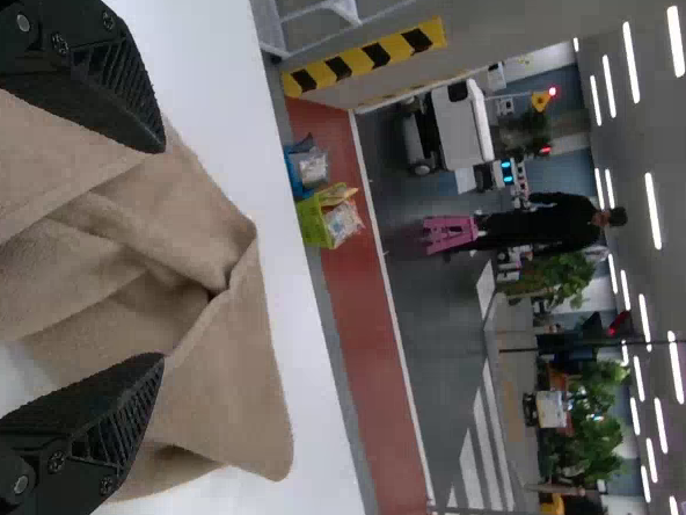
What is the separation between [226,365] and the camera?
31.7 centimetres

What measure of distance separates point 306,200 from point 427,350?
2.221 m

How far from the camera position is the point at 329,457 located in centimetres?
52.2

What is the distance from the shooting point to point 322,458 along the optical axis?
50.6 cm

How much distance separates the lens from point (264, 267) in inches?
18.14

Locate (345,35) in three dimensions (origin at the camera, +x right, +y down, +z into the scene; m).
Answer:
(0.012, -1.001, 2.029)

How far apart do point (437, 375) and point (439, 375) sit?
0.088m

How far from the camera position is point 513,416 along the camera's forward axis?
284.97 inches

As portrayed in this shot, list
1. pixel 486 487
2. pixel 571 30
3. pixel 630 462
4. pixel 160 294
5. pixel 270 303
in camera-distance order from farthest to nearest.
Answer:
pixel 630 462
pixel 486 487
pixel 571 30
pixel 270 303
pixel 160 294

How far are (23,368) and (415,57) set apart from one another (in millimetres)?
2149

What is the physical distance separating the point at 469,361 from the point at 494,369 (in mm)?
1357

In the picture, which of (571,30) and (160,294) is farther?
(571,30)

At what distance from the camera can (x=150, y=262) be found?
0.993 feet

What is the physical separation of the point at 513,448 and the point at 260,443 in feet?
24.846

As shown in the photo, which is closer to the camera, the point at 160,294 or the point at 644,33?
the point at 160,294

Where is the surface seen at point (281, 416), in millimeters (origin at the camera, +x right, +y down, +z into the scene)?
(-46, 118, 337)

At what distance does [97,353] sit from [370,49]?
2011 mm

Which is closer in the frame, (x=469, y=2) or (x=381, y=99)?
(x=469, y=2)

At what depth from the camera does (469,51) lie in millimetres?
2170

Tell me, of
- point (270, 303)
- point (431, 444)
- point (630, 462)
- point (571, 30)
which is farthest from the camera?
point (630, 462)

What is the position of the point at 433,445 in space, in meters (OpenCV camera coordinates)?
(0.712, 1.478, 3.578)

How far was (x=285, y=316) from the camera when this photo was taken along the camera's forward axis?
48.4 cm

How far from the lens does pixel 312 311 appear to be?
1.754 ft
